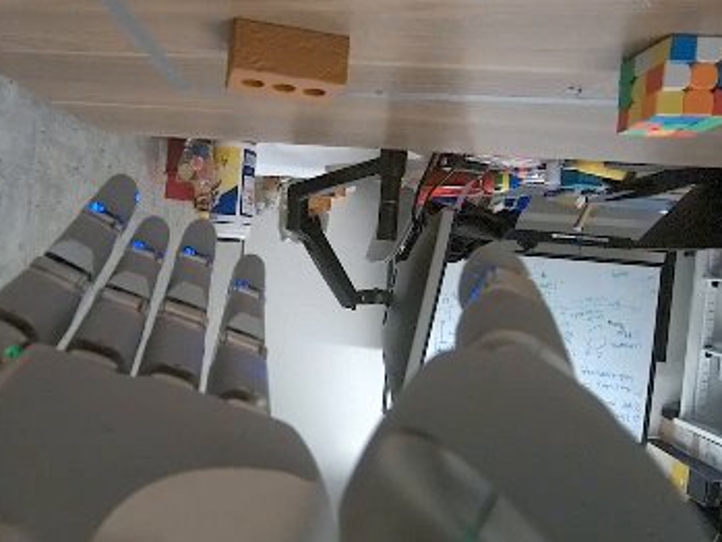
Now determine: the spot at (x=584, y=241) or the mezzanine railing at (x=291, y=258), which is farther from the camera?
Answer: not in frame
